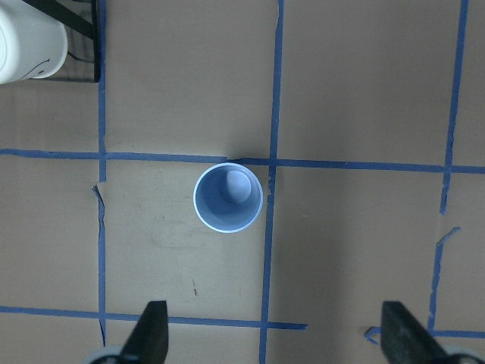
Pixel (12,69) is 147 mm above the table.
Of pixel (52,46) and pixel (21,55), pixel (21,55) is higher.
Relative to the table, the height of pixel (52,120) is 0 mm.
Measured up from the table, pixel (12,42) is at 156 mm.
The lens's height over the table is 494 mm.
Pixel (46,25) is 108 mm above the table.
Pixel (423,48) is 0 mm above the table.
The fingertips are 340 mm off the table.
